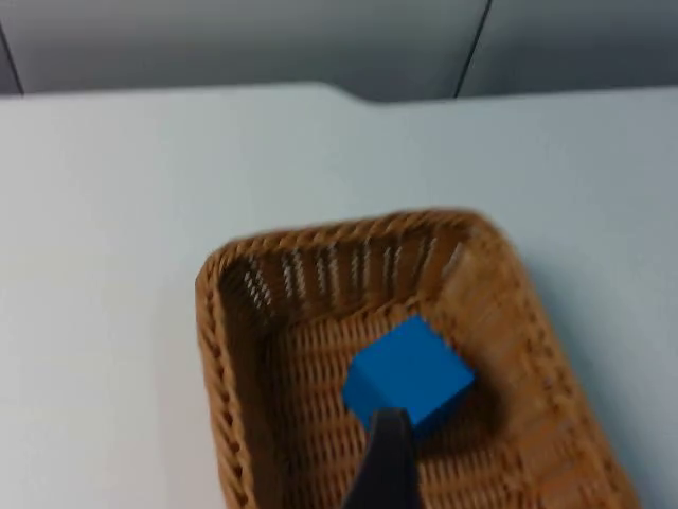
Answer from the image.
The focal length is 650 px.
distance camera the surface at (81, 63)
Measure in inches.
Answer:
Depth: 21.6 inches.
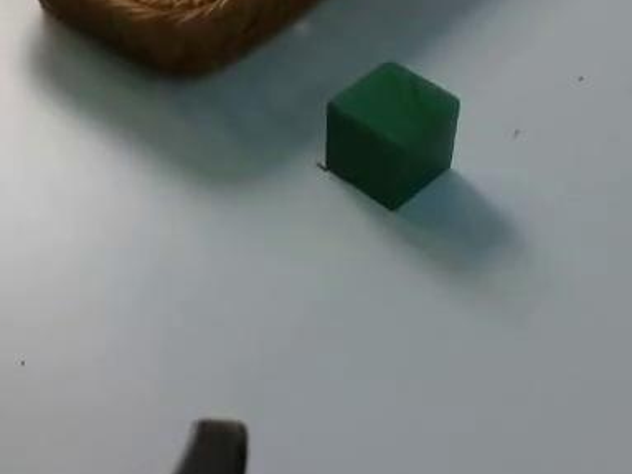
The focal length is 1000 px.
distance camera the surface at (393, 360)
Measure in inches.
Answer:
Depth: 18.6 inches.
